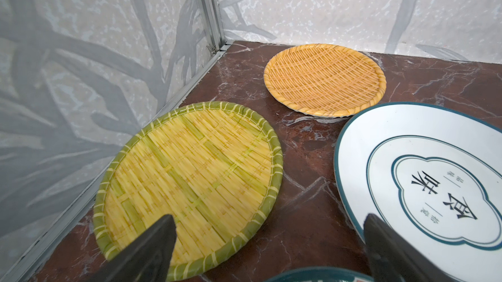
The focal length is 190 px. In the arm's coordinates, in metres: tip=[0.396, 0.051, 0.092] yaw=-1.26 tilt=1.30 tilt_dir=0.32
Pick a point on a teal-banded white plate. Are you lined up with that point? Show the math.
Teal-banded white plate: pixel (429, 169)
Spot straight below the gripper: (274, 265)
Gap right in the picture: about 0.161 m
Gap up in the picture: about 0.072 m
Picture right, in the arm's axes = (cos(yaw), sin(yaw)) = (cos(-1.26), sin(-1.26)) = (0.306, -0.952)
Picture up, in the arm's axes = (-sin(yaw), cos(yaw)) = (0.952, 0.306)
Move = gap right * picture right + gap up * picture up = 0.161 * (0.306, -0.952) + 0.072 * (0.952, 0.306) = (0.118, -0.131) m
New position = tip + move = (0.396, 0.051) + (0.118, -0.131) = (0.514, -0.080) m
Distance to move = sqrt(0.118^2 + (-0.131)^2) = 0.176 m
Lined up (within 0.02 m)? 0.176 >= 0.02, so no
